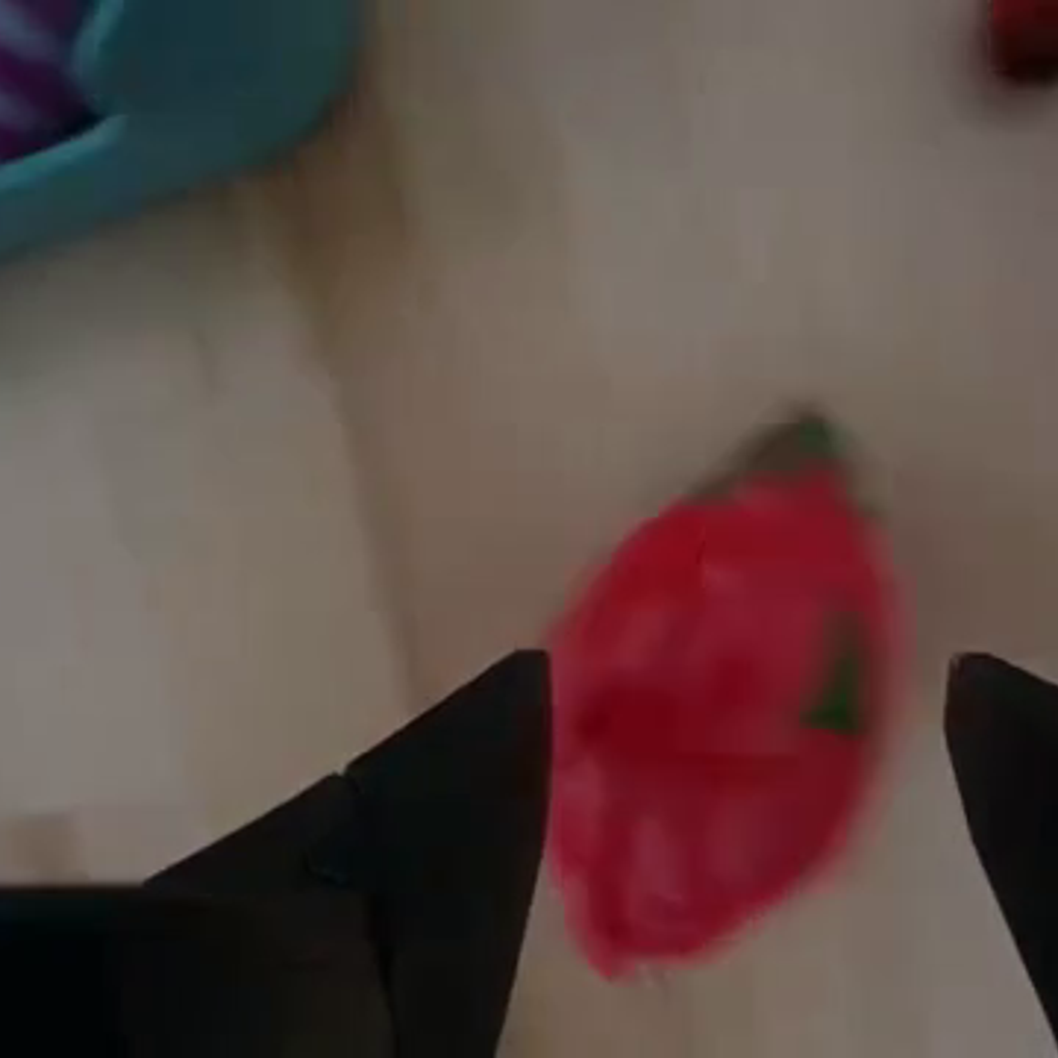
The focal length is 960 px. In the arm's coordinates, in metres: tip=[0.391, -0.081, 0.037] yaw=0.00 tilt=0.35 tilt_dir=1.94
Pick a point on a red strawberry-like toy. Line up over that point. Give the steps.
Red strawberry-like toy: pixel (718, 721)
Going straight down, the gripper lands at: (755, 692)
Offset right in the image ~ -0.004 m
Offset up in the image ~ -0.004 m
Image right, in the arm's axes = (cos(yaw), sin(yaw)) = (cos(0.00), sin(0.00)) = (1.000, 0.000)
Image up, in the arm's axes = (-sin(yaw), cos(yaw)) = (0.000, 1.000)
Move = offset right * image right + offset up * image up = -0.004 * (1.000, 0.000) + (-0.004) * (0.000, 1.000) = (-0.004, -0.004) m
New position = tip + move = (0.391, -0.081) + (-0.004, -0.004) = (0.387, -0.085) m
Length of the move = sqrt((-0.004)**2 + (-0.004)**2) = 0.006 m
Already lined up (within 0.02 m)? 0.006 < 0.02, so yes
